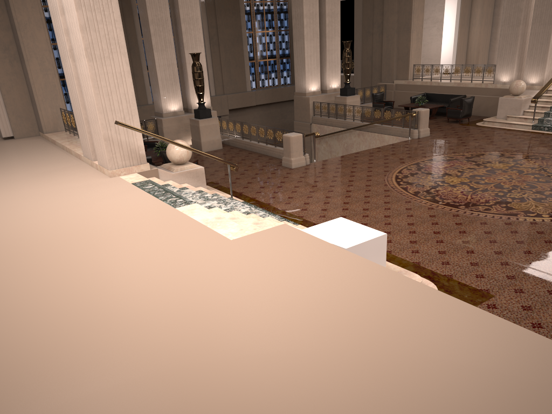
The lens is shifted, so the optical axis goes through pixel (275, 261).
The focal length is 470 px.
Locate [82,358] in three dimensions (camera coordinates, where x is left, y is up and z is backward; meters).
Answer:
(1.43, -0.72, -3.51)

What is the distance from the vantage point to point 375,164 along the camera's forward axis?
1199 centimetres

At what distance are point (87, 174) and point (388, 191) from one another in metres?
5.94

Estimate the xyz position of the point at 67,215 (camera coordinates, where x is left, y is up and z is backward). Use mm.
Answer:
(2909, 635, -6615)

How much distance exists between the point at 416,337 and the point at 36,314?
3.19 m

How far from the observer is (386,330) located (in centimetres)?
360

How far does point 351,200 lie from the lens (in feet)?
31.1

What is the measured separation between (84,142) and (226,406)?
7.91m

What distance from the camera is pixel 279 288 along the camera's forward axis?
4.31 m

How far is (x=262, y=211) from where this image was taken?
879 cm

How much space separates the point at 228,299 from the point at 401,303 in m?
1.48

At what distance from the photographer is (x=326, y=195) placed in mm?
9868

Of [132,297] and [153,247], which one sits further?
[153,247]

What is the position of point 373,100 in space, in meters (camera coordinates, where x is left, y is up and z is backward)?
(-3.85, 6.37, -18.80)

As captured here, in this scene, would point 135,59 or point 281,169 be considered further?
point 135,59

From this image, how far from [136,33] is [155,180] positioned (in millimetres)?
14728

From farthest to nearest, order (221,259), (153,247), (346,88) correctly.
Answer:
(346,88) > (153,247) > (221,259)

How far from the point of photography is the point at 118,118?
819 cm

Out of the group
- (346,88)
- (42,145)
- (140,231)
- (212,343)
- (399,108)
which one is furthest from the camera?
(399,108)

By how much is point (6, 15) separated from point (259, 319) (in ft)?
41.1

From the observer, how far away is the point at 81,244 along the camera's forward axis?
5599mm

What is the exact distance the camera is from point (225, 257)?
5.01m

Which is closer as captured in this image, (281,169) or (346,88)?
(281,169)
